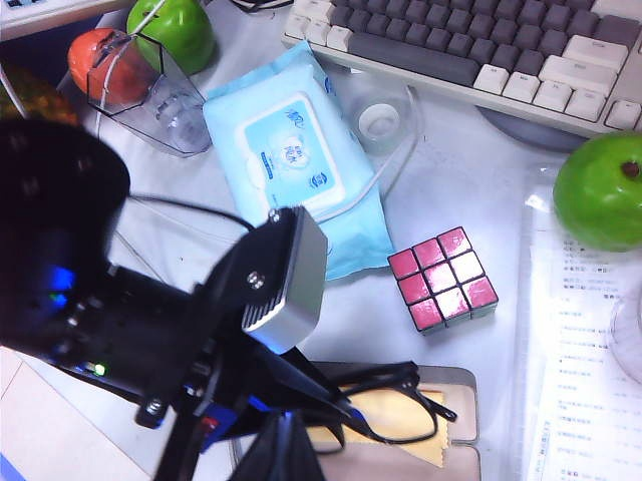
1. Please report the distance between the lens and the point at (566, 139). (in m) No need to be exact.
0.36 m.
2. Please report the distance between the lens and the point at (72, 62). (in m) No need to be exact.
0.46 m.
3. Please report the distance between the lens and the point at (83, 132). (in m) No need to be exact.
0.20 m.
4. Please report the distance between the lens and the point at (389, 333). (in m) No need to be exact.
0.37 m.
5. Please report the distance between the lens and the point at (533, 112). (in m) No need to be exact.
0.35 m.
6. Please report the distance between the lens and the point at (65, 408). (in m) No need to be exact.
0.44 m.
